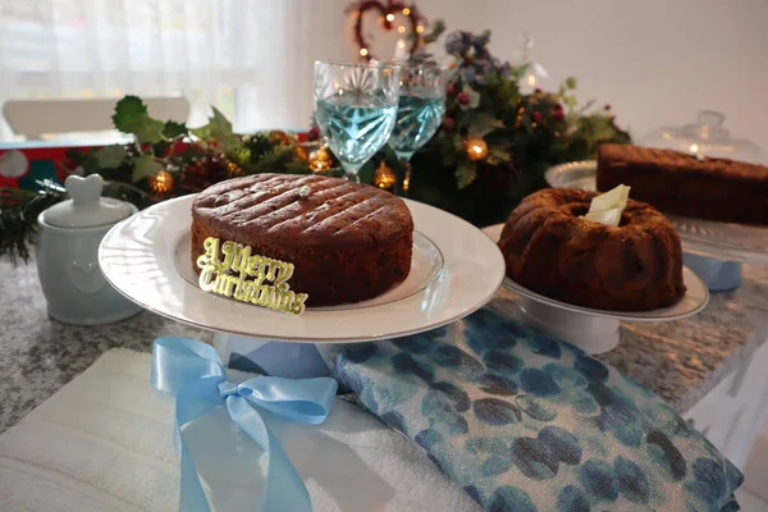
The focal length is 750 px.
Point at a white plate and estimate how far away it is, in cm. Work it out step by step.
Location: (391, 315)
Edges: (103, 269), (498, 288)
Size in the image = √((498 - 103)² + (288 - 269)²) = 395 px
True size ≈ 31.4 cm
Distance from the camera = focal length × true size / size in the image = 750 × 31.4 / 395 = 59.6 cm
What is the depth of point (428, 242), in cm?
70.1
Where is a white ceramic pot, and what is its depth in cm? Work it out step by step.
Location: (80, 255)
Edges: (78, 177), (82, 324)
Size in the image = √((82 - 78)² + (324 - 177)²) = 147 px
True size ≈ 13.4 cm
Distance from the camera = focal length × true size / size in the image = 750 × 13.4 / 147 = 68.4 cm
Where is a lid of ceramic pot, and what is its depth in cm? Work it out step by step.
Location: (87, 205)
Edges: (44, 211), (135, 206)
Size in the image = √((135 - 44)² + (211 - 206)²) = 91 px
True size ≈ 8.3 cm
Distance from the camera = focal length × true size / size in the image = 750 × 8.3 / 91 = 68.4 cm
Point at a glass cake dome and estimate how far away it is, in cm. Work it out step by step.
Location: (705, 140)
Edges: (648, 133), (762, 151)
Size in the image = √((762 - 648)² + (151 - 133)²) = 115 px
True size ≈ 18.6 cm
Distance from the camera = focal length × true size / size in the image = 750 × 18.6 / 115 = 121.3 cm
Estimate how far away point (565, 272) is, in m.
0.691
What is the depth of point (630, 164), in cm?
98.7
